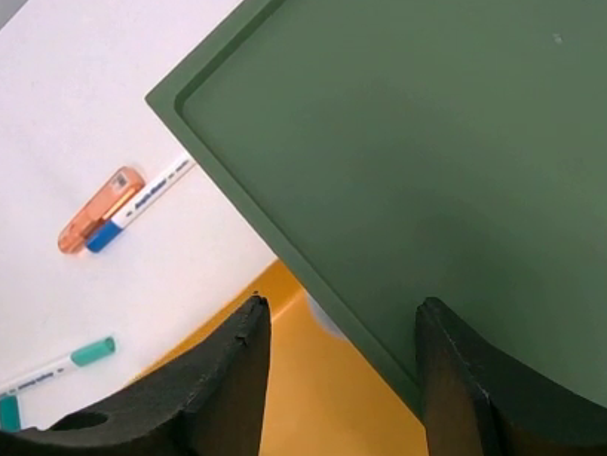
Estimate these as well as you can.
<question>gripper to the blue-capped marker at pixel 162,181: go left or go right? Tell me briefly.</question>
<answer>Left, that's it.</answer>
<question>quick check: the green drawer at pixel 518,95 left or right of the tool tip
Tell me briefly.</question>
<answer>I'd say right.</answer>
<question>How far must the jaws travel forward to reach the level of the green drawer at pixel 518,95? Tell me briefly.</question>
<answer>5.1 centimeters.</answer>
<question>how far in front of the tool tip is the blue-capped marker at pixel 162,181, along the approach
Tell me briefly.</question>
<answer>Looks like 24.4 centimeters.</answer>
